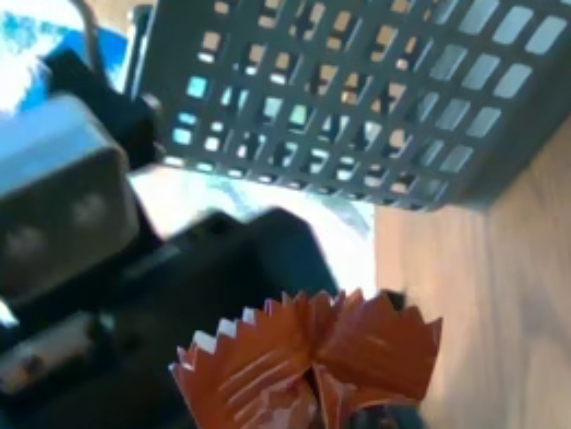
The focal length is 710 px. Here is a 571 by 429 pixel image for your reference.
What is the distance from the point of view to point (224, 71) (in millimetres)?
424

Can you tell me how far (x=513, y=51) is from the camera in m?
0.413

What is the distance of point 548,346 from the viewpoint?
1.354 ft

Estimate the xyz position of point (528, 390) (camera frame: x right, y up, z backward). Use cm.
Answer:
(14.2, -10.3, -41.9)

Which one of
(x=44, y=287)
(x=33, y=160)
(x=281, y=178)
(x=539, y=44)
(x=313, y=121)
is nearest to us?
(x=33, y=160)

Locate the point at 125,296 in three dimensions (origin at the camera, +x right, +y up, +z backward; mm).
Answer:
(-49, -25, -220)

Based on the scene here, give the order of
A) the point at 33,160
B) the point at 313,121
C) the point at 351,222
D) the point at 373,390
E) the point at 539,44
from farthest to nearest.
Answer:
the point at 351,222, the point at 313,121, the point at 539,44, the point at 33,160, the point at 373,390

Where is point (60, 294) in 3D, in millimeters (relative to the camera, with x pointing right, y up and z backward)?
(-71, -25, -225)

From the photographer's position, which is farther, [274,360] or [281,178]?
[281,178]

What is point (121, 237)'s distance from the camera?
201 millimetres

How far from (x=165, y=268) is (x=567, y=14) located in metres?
0.288

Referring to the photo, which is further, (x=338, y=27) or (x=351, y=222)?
(x=351, y=222)

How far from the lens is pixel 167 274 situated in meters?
0.223

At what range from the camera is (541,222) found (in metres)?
0.458

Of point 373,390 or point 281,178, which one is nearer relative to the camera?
point 373,390

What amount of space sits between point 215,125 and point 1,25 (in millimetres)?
599

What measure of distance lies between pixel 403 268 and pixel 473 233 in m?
0.136

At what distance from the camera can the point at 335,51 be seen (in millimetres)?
412

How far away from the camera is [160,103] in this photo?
0.441 m

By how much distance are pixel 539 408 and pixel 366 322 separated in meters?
0.350

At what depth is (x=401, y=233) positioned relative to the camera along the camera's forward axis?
27.68 inches

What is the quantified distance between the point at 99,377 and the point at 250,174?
0.961 feet
